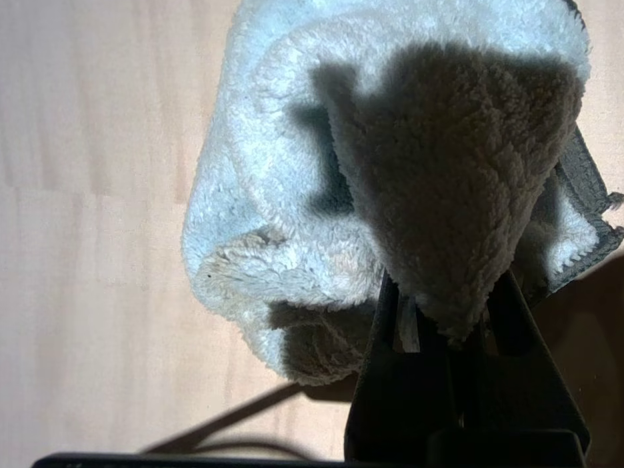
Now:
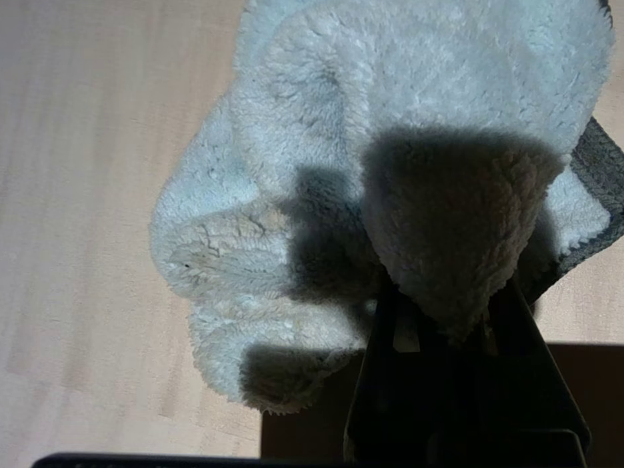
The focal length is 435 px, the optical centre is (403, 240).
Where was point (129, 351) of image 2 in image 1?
[157, 166]
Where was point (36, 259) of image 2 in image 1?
[63, 98]
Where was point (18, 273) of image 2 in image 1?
[51, 113]
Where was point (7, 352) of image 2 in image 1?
[62, 181]
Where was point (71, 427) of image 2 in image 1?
[127, 234]
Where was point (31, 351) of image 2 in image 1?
[80, 178]
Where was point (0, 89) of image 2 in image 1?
out of view
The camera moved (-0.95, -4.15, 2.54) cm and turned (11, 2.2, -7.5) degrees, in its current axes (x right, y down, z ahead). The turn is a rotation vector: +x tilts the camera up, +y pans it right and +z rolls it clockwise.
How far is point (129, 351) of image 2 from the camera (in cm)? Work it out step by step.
Same point in image 1: (157, 166)
Lens distortion: small
With the camera's turn undone = (157, 166) rotated by (-11, -2.2, 7.5) degrees = (146, 217)
Parallax in y = 217 - 351 = -134 px
Pixels from centre = 217 - 240 = -23 px
Depth = (focal length * move down - pixels from centre * move ahead) / parallax = (435 * (-4.15) - (-23) * 2.54) / (-134) = (-1805.25 - (-58.42)) / (-134) = -1746.83 / (-134) = 13.0 cm
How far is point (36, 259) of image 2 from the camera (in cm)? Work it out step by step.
Same point in image 1: (63, 98)
Lens distortion: small
With the camera's turn undone = (63, 98) rotated by (-11, -2.2, 7.5) degrees = (70, 141)
Parallax in y = 141 - 259 = -118 px
Pixels from centre = 141 - 240 = -99 px
Depth = (focal length * move down - pixels from centre * move ahead) / parallax = (435 * (-4.15) - (-99) * 2.54) / (-118) = (-1805.25 - (-251.46)) / (-118) = -1553.79 / (-118) = 13.2 cm
